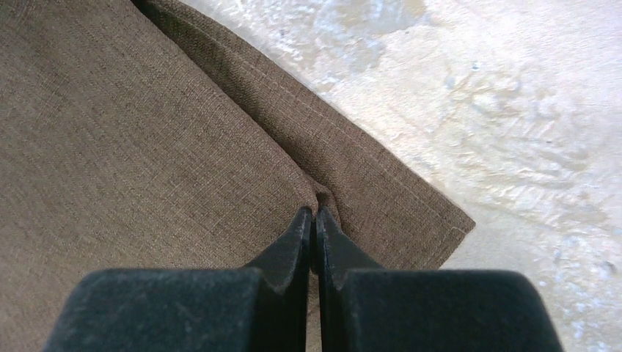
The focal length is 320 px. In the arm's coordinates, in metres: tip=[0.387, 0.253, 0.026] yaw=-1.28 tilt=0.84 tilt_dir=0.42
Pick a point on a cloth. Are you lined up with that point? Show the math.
Cloth: at (172, 146)
Spot straight below the gripper: (315, 211)
Error right in the picture ~ -0.070 m
Error up in the picture ~ 0.032 m
Picture right, in the arm's axes = (cos(yaw), sin(yaw)) = (cos(-1.28), sin(-1.28)) = (0.287, -0.958)
Picture up, in the arm's axes = (-sin(yaw), cos(yaw)) = (0.958, 0.287)
Move = error right * picture right + error up * picture up = -0.070 * (0.287, -0.958) + 0.032 * (0.958, 0.287) = (0.011, 0.076) m
New position = tip + move = (0.387, 0.253) + (0.011, 0.076) = (0.398, 0.329) m
Distance to move = sqrt(0.011**2 + 0.076**2) = 0.077 m
Lined up (within 0.02 m)? 0.077 >= 0.02, so no
